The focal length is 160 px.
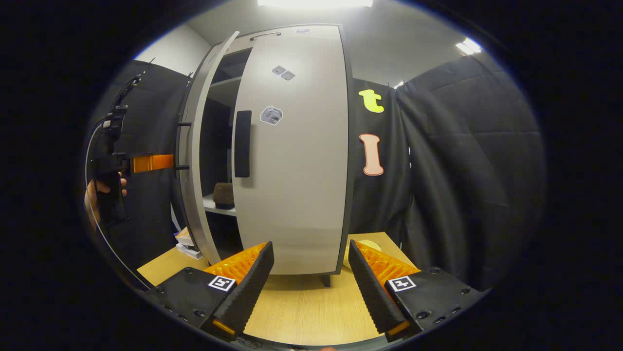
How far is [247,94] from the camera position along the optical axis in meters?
0.292

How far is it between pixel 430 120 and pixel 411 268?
3.652 feet

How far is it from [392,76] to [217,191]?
1708 mm

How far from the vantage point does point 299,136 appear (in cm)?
33.9

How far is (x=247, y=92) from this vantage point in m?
0.291

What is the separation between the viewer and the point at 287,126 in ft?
1.082

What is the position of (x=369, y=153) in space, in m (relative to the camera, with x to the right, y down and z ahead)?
(0.403, -0.208, 1.034)

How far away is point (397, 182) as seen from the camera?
104.1 cm

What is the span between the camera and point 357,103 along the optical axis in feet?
3.489

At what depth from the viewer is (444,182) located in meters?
0.675

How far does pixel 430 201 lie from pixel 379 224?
1.456 feet

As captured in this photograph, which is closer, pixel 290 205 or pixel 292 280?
pixel 290 205

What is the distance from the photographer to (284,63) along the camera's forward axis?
0.956 ft

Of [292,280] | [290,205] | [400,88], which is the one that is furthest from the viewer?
[400,88]

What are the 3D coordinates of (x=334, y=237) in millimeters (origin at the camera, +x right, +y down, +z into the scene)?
(60, 177, 394)

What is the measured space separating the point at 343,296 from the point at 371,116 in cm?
126.0

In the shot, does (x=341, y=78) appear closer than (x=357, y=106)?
Yes

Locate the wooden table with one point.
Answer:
(302, 312)
